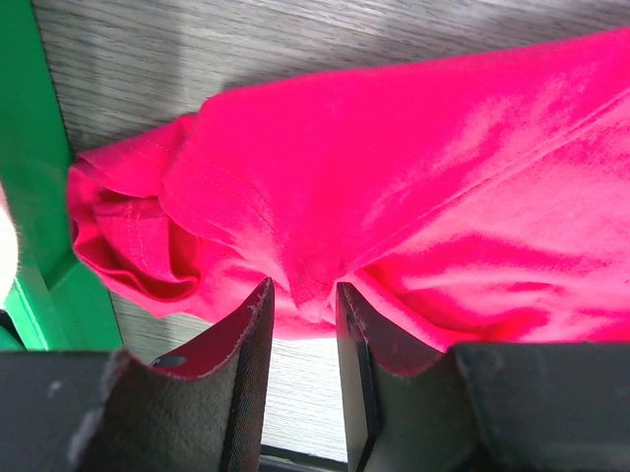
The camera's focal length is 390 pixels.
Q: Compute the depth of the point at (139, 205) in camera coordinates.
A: approx. 6.6 inches
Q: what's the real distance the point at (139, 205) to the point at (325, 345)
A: approx. 5.3 inches
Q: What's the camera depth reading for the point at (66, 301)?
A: approx. 6.9 inches
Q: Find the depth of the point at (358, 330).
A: approx. 3.6 inches
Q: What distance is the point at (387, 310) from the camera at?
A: approx. 7.0 inches
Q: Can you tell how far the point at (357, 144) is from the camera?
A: approx. 5.3 inches
